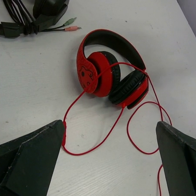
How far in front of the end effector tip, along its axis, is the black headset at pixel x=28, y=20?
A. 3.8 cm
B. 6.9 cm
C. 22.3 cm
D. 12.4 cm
C
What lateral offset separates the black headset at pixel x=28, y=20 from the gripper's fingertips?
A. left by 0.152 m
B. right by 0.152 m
A
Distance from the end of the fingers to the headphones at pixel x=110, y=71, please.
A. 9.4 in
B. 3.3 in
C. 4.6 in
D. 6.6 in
D
